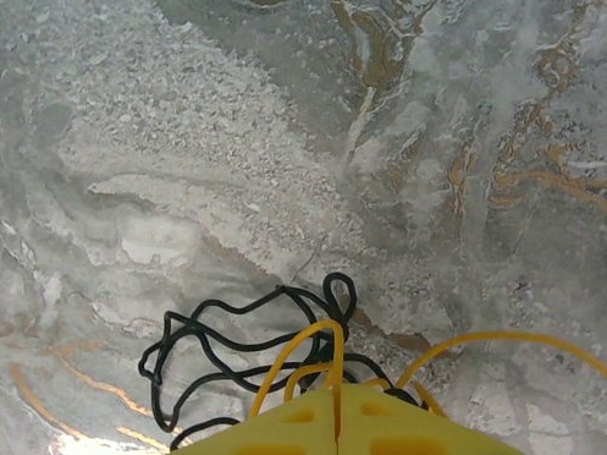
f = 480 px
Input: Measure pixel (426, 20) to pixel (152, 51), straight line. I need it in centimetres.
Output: ~8.2 cm
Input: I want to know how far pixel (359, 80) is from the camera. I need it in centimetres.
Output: Close to 13.7 cm.
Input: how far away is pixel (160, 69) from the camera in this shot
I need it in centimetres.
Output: Somewhere near 14.6 cm.
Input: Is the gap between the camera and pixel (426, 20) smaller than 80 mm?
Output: nope
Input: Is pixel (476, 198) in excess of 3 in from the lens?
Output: yep
